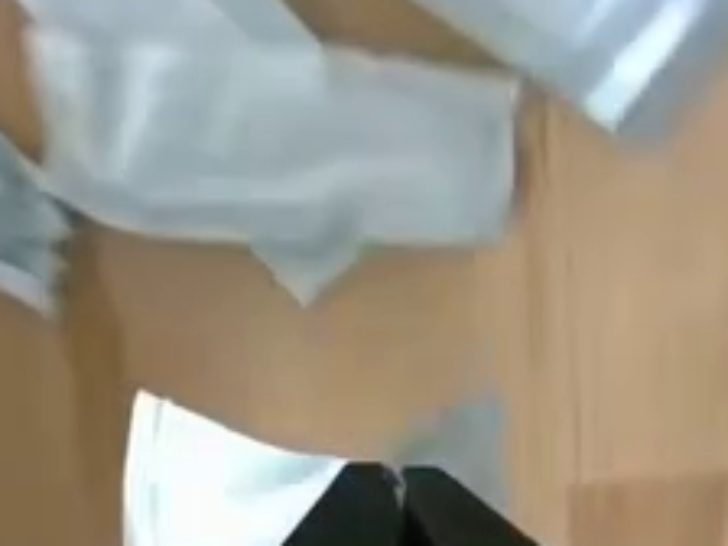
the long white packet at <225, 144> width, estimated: 3.2 cm
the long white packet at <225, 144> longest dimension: 7.9 cm
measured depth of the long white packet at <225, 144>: 17.6 cm
